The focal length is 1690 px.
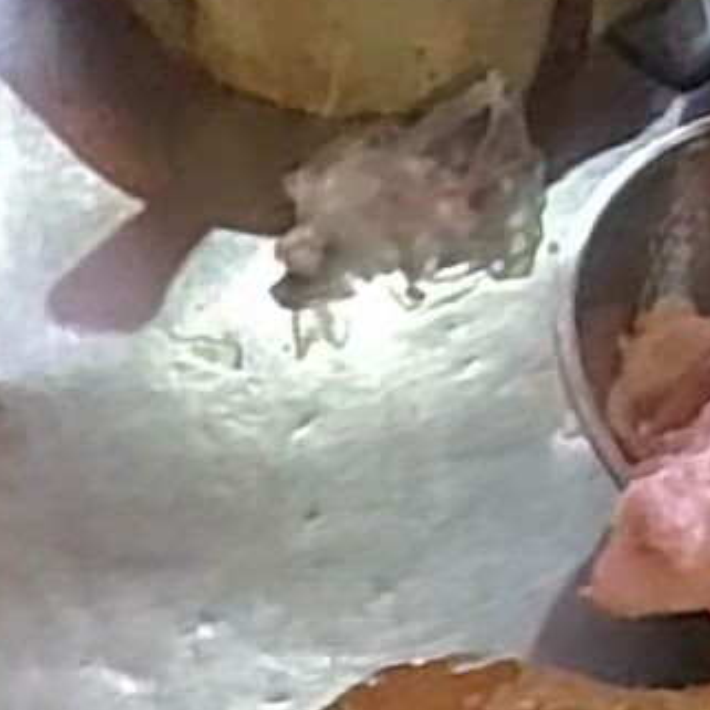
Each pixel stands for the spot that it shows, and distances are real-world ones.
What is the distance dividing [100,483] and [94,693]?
4.30 inches

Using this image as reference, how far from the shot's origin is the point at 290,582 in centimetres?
72.2

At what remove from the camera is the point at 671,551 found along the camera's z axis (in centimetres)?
61.6

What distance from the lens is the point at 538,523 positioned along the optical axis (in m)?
0.762

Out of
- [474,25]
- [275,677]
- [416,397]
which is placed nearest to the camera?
[275,677]

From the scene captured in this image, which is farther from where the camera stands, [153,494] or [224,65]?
[224,65]

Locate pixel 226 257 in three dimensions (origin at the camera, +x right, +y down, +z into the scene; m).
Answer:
(-0.066, -0.050, 0.861)

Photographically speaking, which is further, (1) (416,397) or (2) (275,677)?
(1) (416,397)

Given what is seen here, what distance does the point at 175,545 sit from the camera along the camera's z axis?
0.726 meters

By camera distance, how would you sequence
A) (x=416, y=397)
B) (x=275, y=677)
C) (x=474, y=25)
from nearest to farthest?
(x=275, y=677) → (x=416, y=397) → (x=474, y=25)

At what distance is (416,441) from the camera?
787 millimetres

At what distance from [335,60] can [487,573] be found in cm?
33.3

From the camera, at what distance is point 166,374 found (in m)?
0.794

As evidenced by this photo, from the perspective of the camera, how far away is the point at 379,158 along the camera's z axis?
0.866 m

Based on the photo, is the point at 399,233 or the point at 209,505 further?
the point at 399,233

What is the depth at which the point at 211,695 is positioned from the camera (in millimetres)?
674

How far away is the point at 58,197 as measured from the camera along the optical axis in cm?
88.3

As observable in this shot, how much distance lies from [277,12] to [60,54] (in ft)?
0.452

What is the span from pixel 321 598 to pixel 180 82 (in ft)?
1.284

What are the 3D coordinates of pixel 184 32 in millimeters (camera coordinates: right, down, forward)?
(-100, -190, 987)

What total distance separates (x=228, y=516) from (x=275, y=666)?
0.266ft

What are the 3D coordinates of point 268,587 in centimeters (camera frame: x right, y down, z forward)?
(-3.7, 9.8, 71.8)

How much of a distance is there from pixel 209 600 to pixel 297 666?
4.8cm
